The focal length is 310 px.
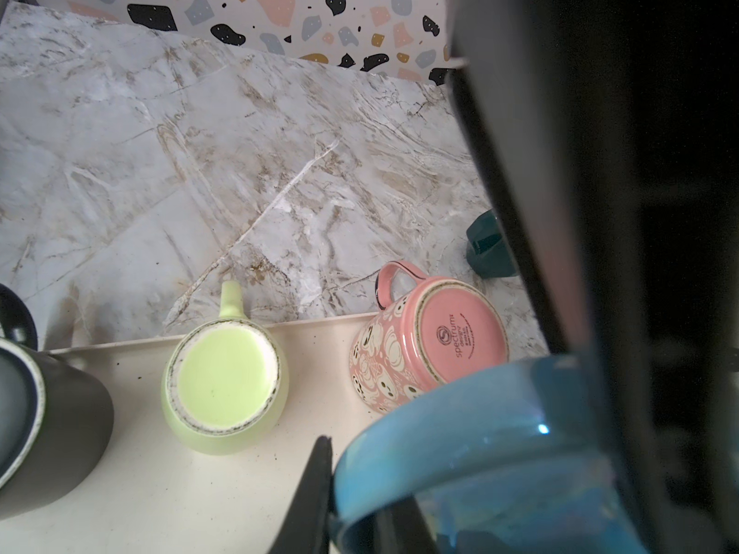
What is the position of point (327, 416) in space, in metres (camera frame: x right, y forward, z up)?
(-0.038, 0.272, -0.115)

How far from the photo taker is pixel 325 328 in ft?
0.99

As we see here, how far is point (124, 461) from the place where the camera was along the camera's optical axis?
0.689 feet

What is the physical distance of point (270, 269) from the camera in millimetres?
311

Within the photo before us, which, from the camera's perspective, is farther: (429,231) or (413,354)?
(429,231)

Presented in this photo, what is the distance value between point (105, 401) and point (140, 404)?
0.02 m

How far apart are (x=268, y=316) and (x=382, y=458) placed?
0.820ft

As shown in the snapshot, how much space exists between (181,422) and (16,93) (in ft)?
1.23

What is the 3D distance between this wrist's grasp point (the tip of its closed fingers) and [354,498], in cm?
3.2

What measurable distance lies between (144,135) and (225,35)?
0.26 m

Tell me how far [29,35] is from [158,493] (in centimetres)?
46.0

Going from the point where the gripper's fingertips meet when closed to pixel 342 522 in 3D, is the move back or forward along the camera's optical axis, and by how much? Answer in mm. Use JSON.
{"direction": "back", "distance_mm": 29}

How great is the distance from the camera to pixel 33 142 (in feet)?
0.90

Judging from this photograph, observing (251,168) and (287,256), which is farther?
(251,168)

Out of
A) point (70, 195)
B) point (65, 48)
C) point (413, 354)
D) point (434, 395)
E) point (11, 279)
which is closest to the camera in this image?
point (434, 395)

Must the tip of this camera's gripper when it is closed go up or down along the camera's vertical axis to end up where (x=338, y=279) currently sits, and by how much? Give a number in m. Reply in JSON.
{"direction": "up", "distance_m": 0.047}

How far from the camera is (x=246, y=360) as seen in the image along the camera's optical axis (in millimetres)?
170

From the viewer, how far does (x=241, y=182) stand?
0.34 metres

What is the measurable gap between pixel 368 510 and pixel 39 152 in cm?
40.2

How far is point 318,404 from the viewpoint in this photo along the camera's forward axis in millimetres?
274

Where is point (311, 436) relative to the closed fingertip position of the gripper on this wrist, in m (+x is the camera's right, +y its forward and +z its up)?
(-0.043, 0.167, -0.077)

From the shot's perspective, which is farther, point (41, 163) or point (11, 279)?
point (41, 163)

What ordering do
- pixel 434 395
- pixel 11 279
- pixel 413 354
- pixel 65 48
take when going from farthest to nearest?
1. pixel 65 48
2. pixel 11 279
3. pixel 413 354
4. pixel 434 395

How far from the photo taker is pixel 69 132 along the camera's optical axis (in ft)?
0.95

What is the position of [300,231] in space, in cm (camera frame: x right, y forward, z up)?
(-7.8, 34.1, 4.7)

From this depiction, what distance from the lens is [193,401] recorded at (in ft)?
0.51

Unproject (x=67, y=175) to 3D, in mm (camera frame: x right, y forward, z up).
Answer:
(-282, 273, 89)
